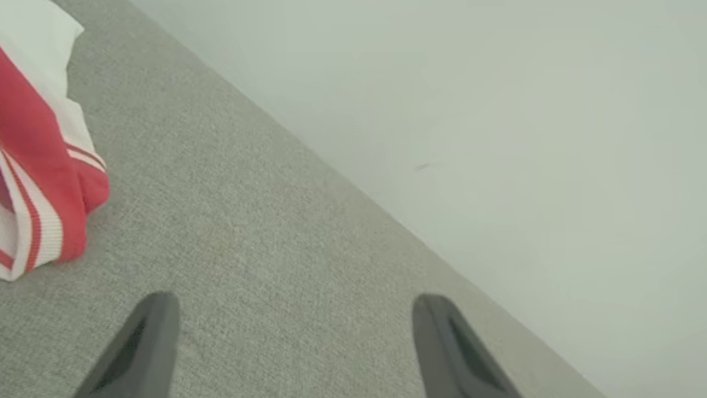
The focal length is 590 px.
I need to know: is point <62, 255> over 0.3 metres from the camera?
(a) No (b) Yes
=> (a) No
From this vantage point, how far off is point <630, 110>?
(a) 1.288 metres (b) 2.640 metres (c) 5.413 metres (d) 0.628 metres
=> (d) 0.628 metres
Quick one: depth of point <9, 243>?
(a) 0.169 metres (b) 0.017 metres (c) 0.079 metres (d) 0.037 metres
=> (a) 0.169 metres
